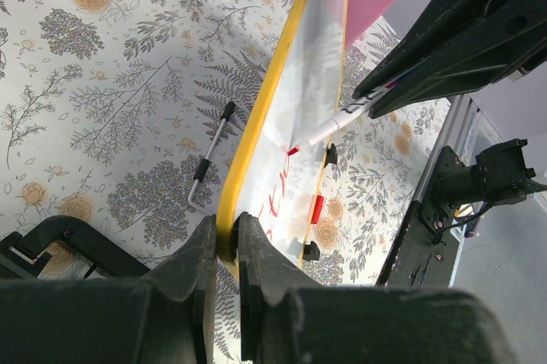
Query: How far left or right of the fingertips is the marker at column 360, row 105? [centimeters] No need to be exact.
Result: right: 8 centimeters
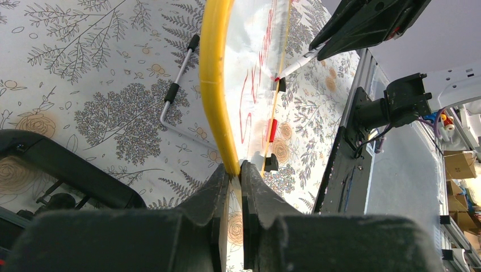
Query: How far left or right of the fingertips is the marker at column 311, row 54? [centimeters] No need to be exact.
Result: right: 8 centimeters
